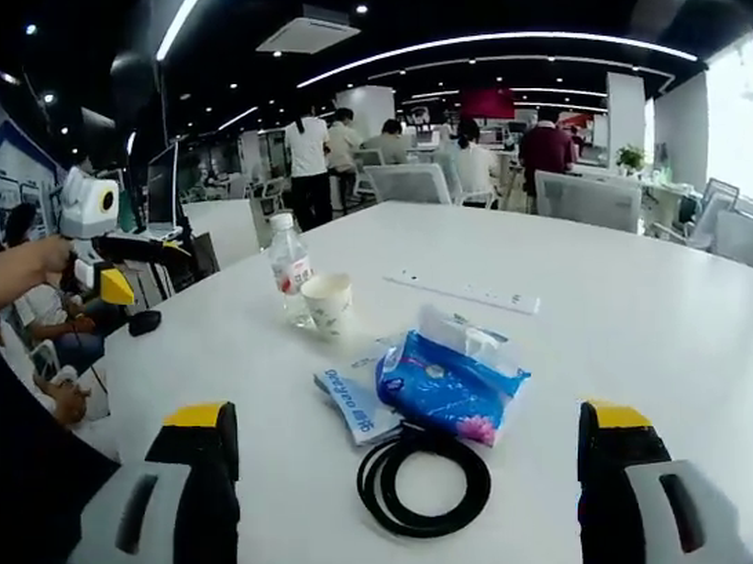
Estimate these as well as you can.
Prompt: Which side of the white paper cup would I tap, left or right as seen in the image, to move it closer to the white power strip?
Response: Left

Prompt: Would sliding the white paper cup a little leftward in the image bring it nearer to the white power strip?
Response: No

